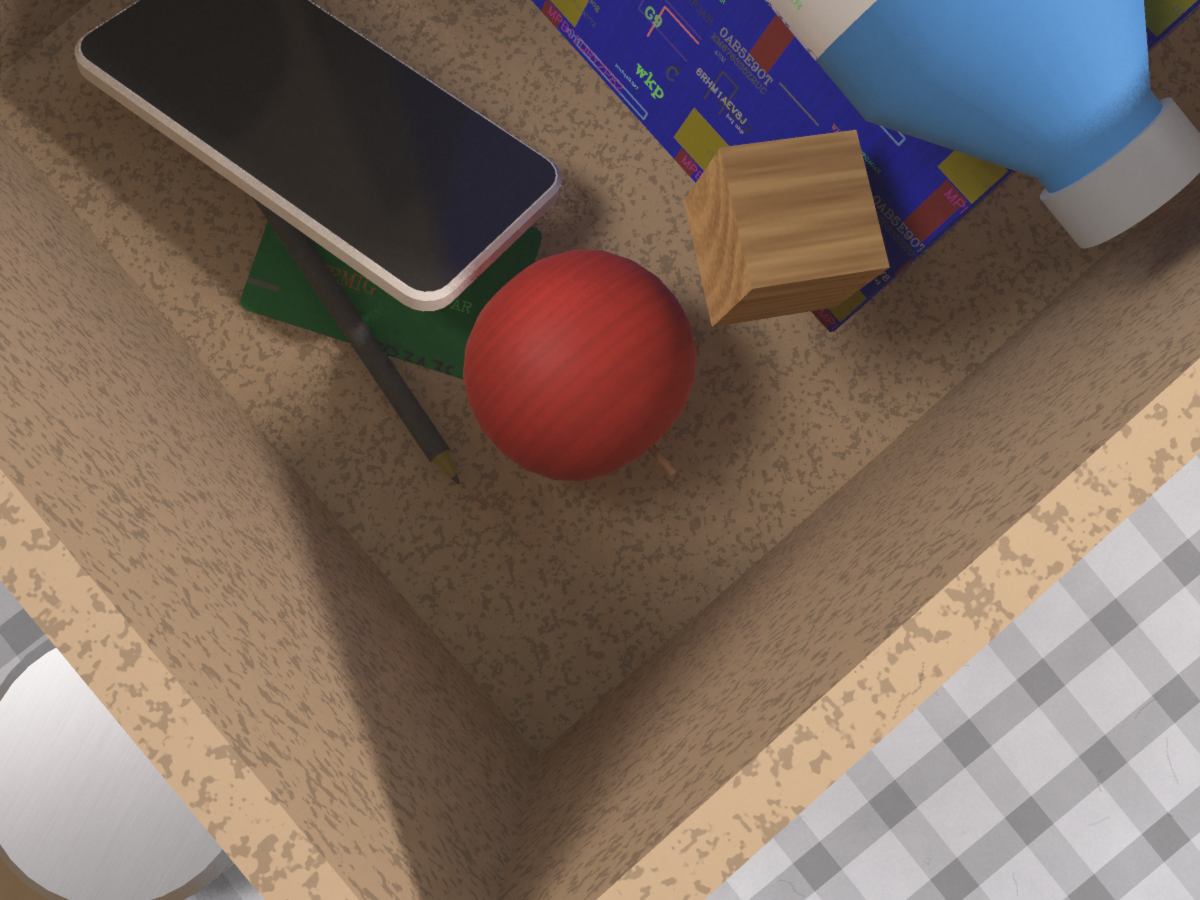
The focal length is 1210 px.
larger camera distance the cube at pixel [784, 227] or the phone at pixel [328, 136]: the phone
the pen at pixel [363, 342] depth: 381 mm
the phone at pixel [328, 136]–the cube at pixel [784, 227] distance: 148 mm
